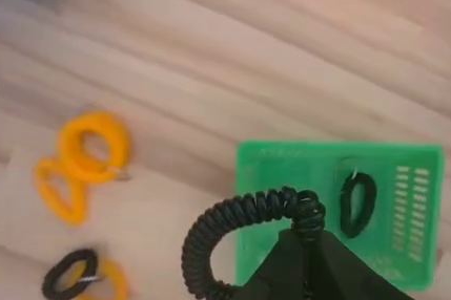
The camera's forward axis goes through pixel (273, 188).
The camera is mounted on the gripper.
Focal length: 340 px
### With axes x right, y down, z forward, give the vector in millimeters that goes from the camera to the black spring keychain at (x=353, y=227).
(75, 33, 302)

